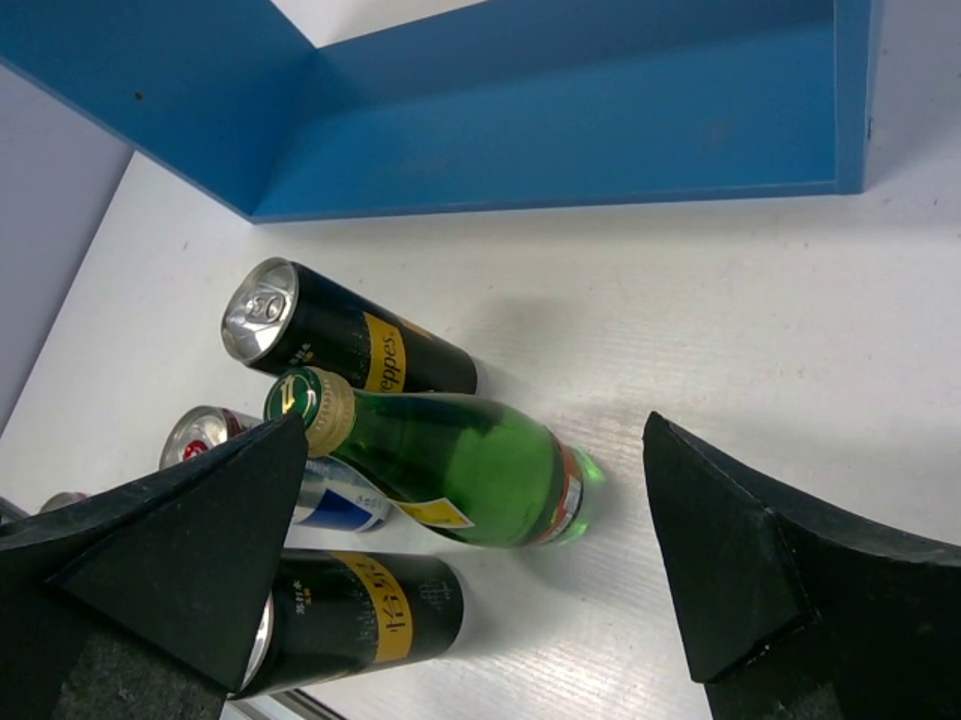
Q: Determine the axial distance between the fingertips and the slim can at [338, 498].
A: roughly 73 mm
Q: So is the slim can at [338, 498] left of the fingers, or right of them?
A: left
